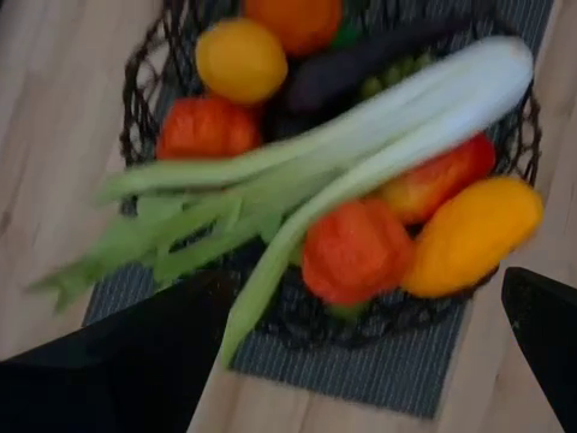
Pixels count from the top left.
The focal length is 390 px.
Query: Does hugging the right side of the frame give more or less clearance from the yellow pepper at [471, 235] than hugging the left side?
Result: less
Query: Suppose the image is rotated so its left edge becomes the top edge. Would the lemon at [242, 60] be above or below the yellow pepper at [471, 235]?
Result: above
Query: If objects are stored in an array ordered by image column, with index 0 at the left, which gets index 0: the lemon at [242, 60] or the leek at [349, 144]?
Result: the lemon
